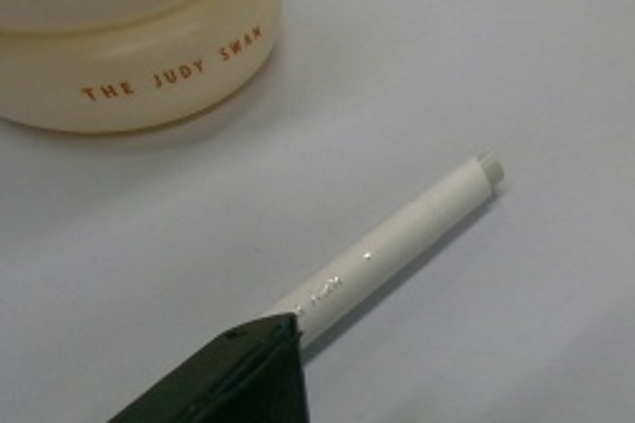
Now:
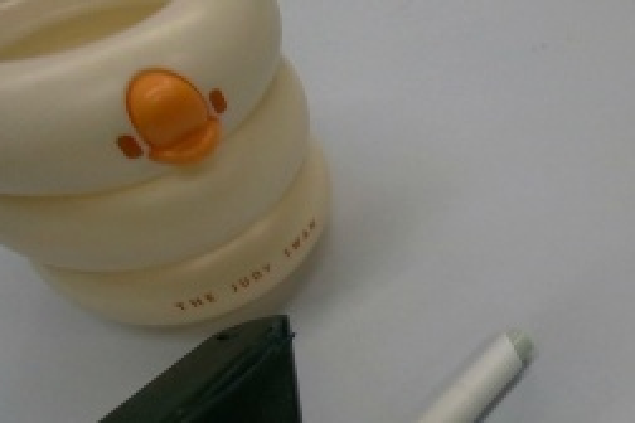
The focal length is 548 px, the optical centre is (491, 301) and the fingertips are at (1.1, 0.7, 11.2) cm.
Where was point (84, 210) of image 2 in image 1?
out of view
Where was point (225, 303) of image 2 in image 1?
[149, 103]
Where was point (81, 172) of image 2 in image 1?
out of view
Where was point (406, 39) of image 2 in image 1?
out of view
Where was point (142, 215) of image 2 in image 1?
out of view
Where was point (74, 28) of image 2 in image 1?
out of view
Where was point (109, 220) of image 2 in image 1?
out of view
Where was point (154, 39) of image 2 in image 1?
out of view
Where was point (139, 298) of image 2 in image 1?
[35, 77]
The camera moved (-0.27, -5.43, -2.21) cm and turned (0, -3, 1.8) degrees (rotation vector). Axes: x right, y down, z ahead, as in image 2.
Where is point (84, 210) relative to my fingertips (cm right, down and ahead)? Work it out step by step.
Match in image 1: out of view, so can't triangulate
Depth ≈ 13.8 cm
Right of the camera ≈ -10.4 cm
Down from the camera ≈ -2.3 cm
From the fingertips = (right, down, depth) − fingertips = (-10.4, -2.3, 13.8) − (1.1, 0.7, 11.2) = (-11.5, -3.0, 2.6) cm
If I closed now, would that point be between the fingertips? no
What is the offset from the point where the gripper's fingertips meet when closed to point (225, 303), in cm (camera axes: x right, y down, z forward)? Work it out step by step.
Match in image 1: (149, 103)
Lens distortion: small
With the camera's turn undone = (149, 103) rotated by (0, 3, -1.8) degrees = (182, 119)
Disparity in y = 119 − 303 = -184 px
Pixels from centre = 119 − 301 = -182 px
Depth = (focal length × move down − pixels from centre × move ahead) ÷ disparity = (548 × (-5.43) − (-182) × (-2.21)) ÷ (-184) = (-2975.64 − 402.22) ÷ (-184) = -3377.86 ÷ (-184) = 18.4 cm
Right of the camera = (x − centre x) × depth ÷ focal length = (225 − 491) × 18.4 ÷ 548 = -8.9 cm
Down from the camera = (y − centre y) × depth ÷ focal length = (303 − 301) × 18.4 ÷ 548 = 0.1 cm
From the fingertips = (right, down, depth) − fingertips = (-8.9, 0.1, 18.4) − (1.1, 0.7, 11.2) = (-10.0, -0.6, 7.2) cm
If I closed now, would that point be between the fingertips? no
